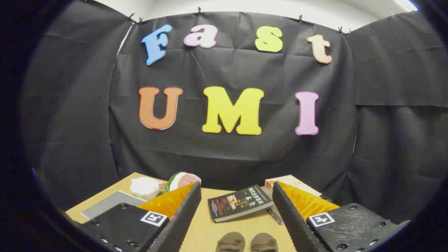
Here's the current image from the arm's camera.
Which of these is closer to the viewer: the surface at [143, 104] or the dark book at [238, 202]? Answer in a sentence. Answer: In the depth comparison of the surface at [143, 104] and the dark book at [238, 202], the closer one is the dark book at [238, 202].
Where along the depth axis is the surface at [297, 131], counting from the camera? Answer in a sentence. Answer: The distance between the lens and the surface at [297, 131] is 80.7 centimeters.
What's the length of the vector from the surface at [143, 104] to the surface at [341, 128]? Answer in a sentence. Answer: The surface at [341, 128] lies at a distance from the surface at [143, 104] of about 135.0 centimeters.
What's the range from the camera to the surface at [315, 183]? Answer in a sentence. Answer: As far as I can tell, the surface at [315, 183] is 81.0 centimeters from the camera.
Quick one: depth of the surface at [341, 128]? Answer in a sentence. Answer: The surface at [341, 128] is at a depth of 77.5 centimeters.
